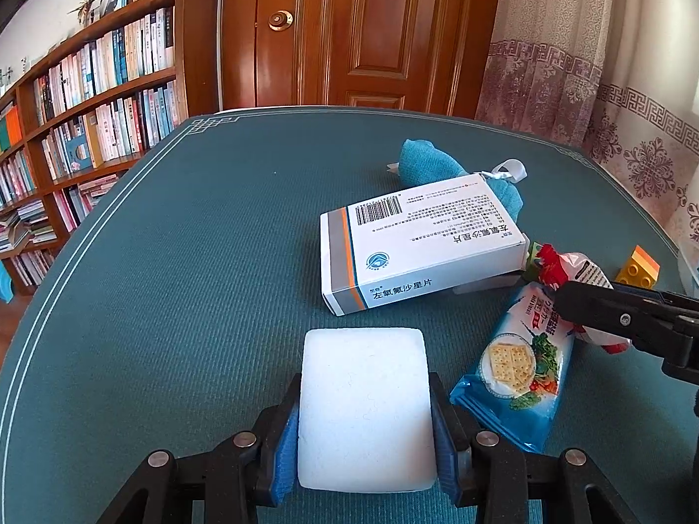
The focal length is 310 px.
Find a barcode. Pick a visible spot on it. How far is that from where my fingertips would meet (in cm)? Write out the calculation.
Where the fingertips would meet: pixel (368, 380), depth ≈ 13.1 cm
Barcode: pixel (387, 207), depth ≈ 16.6 cm
Ahead = object depth - fingertip depth = 16.6 - 13.1 = 3.5 cm
Right of the fingertips ≈ 1.0 cm
Down from the fingertips ≈ -8.8 cm
Total distance = √(ahead² + right² + down²) = √(3.5² + 1.0² + (-8.8)²) = 9.5 cm
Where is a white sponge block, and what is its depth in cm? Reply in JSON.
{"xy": [365, 423], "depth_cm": 9.3}
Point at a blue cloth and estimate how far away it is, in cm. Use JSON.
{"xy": [422, 164], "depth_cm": 21.2}
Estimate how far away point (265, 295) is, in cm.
16.1
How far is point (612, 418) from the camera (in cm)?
12.4
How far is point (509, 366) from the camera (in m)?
0.12
